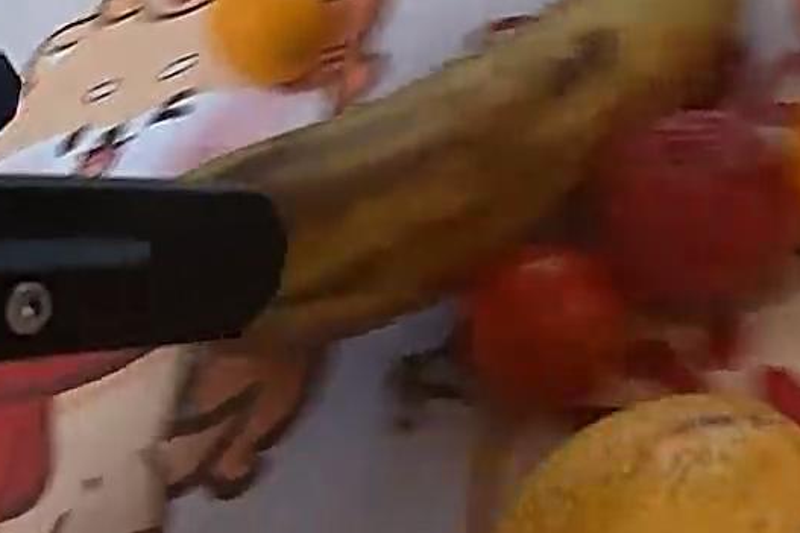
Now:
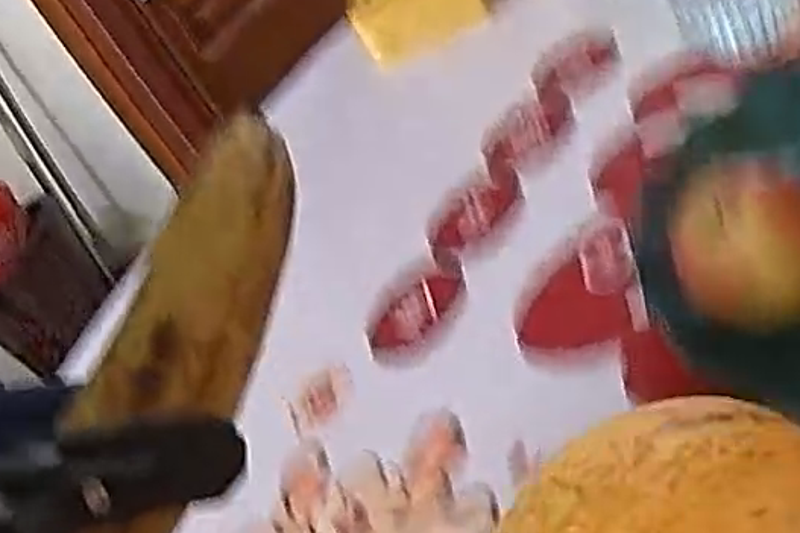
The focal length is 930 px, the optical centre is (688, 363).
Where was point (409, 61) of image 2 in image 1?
out of view
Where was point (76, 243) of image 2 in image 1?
out of view
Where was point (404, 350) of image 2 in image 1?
out of view
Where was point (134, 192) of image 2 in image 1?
out of view
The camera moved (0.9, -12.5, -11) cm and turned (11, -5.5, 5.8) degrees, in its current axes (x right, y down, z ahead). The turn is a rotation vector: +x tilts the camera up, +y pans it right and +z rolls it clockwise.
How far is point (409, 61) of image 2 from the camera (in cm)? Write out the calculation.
In image 1: out of view, so can't triangulate
Estimated depth: about 64.5 cm
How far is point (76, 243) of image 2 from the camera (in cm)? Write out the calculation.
In image 1: out of view, so can't triangulate
Estimated depth: about 129.3 cm
